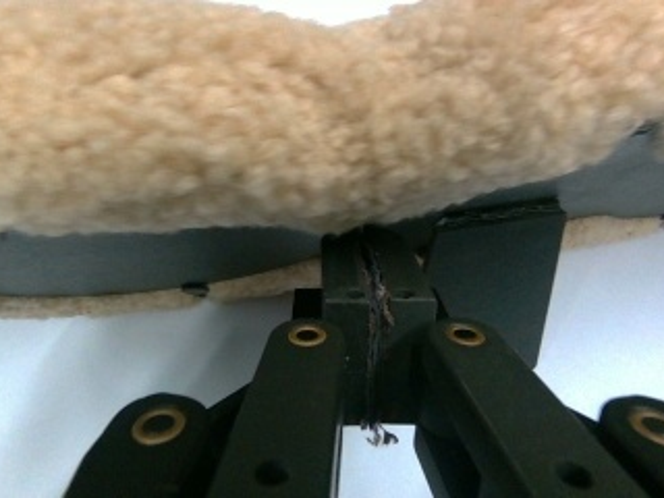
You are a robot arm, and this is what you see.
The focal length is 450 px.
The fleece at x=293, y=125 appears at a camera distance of 0.073 metres.
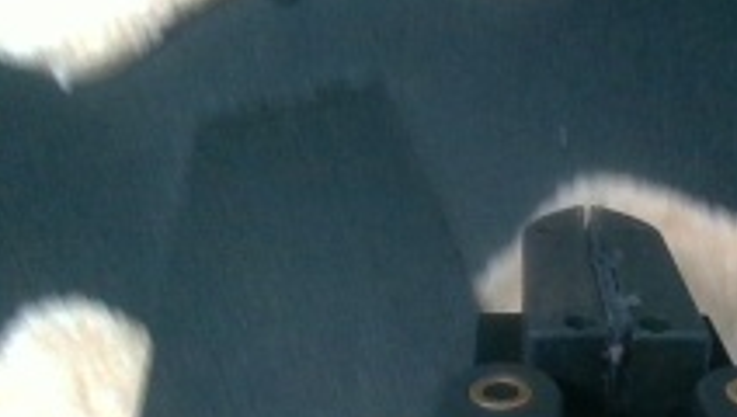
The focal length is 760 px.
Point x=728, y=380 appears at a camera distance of 0.069 metres.
